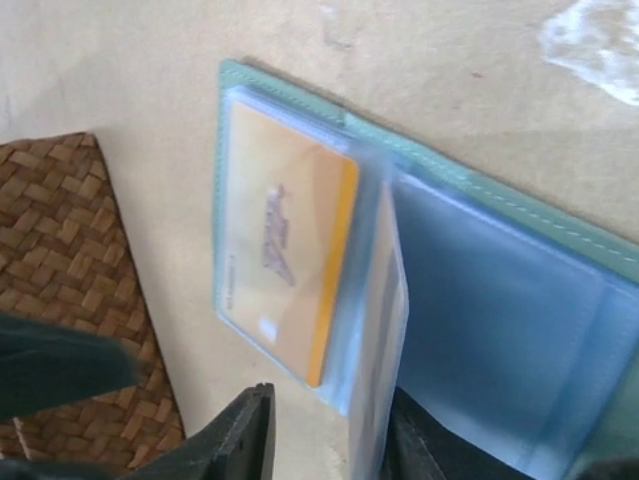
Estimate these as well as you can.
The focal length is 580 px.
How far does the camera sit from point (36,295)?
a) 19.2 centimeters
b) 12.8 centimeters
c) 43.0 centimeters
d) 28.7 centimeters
d

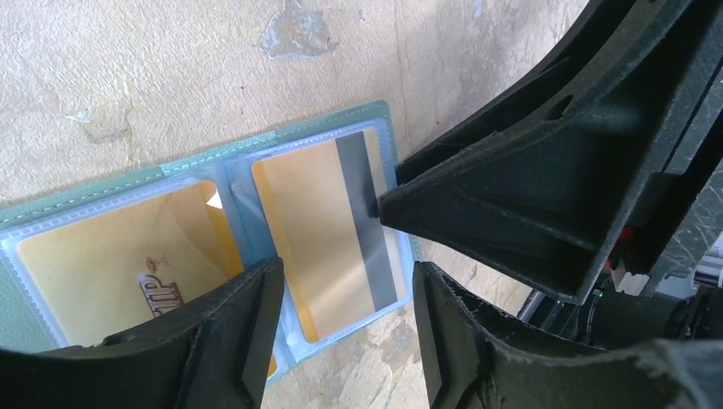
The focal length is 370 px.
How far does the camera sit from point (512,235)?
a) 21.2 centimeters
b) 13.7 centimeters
b

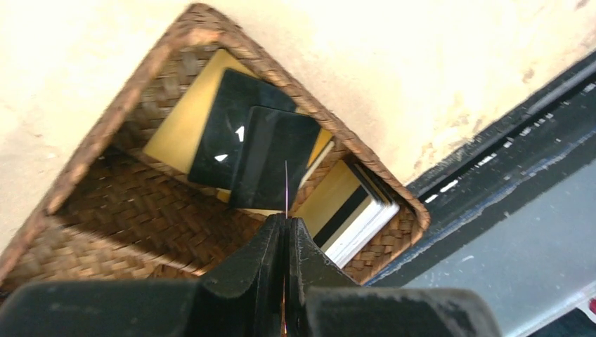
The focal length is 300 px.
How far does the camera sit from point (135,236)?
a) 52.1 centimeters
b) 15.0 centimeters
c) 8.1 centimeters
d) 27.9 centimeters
b

